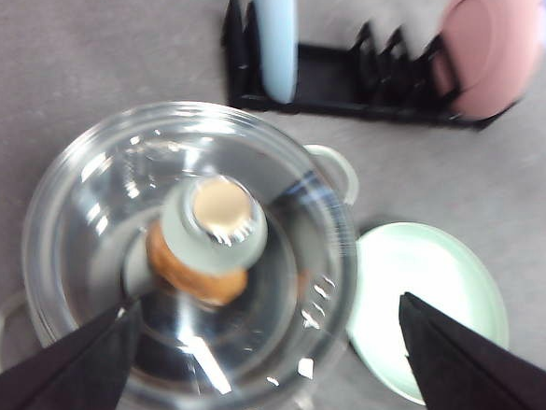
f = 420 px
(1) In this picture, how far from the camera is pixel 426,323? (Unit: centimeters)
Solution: I'd estimate 10.6 cm.
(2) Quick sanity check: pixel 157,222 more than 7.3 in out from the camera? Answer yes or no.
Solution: yes
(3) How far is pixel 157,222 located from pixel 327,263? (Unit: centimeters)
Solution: I get 14.7 cm.
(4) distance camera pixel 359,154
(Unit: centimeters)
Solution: Approximately 58.2 cm.
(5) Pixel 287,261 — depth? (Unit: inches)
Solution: 16.9 in or so.
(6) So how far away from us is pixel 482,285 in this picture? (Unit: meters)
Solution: The camera is 0.541 m from pixel 482,285.
